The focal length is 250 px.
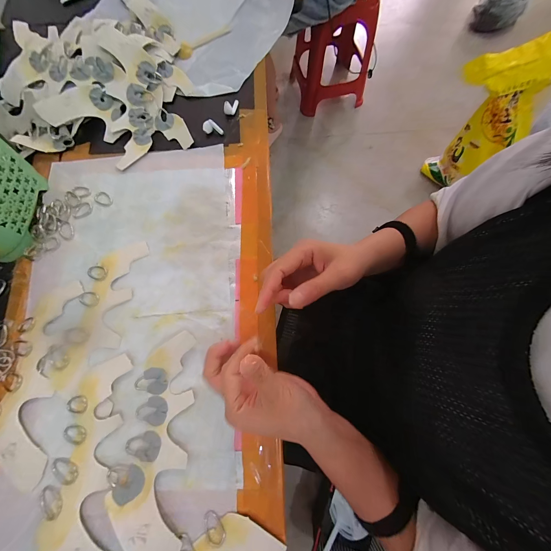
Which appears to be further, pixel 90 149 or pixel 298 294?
pixel 90 149

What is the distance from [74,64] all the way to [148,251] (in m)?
0.336

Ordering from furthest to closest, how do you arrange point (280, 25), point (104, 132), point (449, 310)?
point (280, 25) > point (104, 132) > point (449, 310)

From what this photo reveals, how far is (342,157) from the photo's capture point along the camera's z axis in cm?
130.9

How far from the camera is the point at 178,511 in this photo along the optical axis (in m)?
0.262

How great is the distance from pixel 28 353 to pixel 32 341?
0.047ft

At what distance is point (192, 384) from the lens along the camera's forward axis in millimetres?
290

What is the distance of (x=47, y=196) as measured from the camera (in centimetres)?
36.6

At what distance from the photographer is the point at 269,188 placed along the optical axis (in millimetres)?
360

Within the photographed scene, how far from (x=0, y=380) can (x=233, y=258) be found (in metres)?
0.317

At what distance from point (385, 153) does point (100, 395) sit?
1.521 m

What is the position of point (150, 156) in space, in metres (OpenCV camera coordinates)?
(-0.194, -0.185, 0.381)

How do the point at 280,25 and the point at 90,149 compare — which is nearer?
the point at 90,149

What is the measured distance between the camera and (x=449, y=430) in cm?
20.1

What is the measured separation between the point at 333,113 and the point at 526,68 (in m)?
0.760

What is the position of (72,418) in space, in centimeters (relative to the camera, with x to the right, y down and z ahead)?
(-23.5, 16.6, 28.4)

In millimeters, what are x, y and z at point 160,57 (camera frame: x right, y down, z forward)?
(-197, -373, 421)

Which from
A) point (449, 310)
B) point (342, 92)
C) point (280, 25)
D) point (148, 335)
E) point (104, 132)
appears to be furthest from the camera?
point (342, 92)

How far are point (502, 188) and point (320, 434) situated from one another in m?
0.296

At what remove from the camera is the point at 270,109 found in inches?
50.23

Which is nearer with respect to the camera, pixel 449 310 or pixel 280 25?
pixel 449 310

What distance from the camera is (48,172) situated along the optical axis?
38.8cm

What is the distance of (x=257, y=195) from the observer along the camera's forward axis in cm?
35.1
